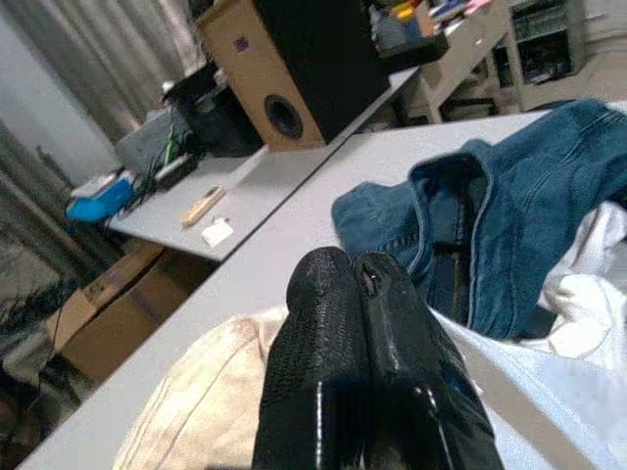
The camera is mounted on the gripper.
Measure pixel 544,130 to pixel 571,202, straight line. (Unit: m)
I get 0.13 m.

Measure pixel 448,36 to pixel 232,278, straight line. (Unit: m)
I get 0.86 m.

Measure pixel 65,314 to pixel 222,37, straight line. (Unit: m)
I get 0.99 m.

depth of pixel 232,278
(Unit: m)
0.61 m or so.

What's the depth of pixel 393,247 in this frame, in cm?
The camera is 35 cm from pixel 393,247.

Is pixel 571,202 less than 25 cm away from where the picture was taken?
Nope

